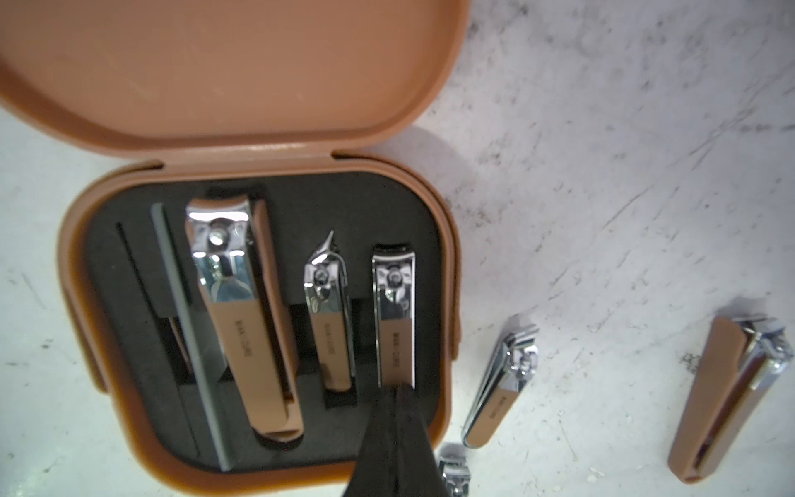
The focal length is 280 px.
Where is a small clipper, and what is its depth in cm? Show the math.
Position in the image: (393, 310)
Edges: (375, 316), (415, 316)
Size in the image = 415 - 375 = 40 px
Actual size ≈ 1.2 cm
Depth = focal length * actual size / size in the image = 280 * 1.2 / 40 = 8.4 cm
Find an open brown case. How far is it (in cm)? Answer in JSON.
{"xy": [70, 279], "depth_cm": 7.5}
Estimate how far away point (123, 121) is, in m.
0.069
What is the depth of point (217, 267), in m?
0.073
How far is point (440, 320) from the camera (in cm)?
9.0
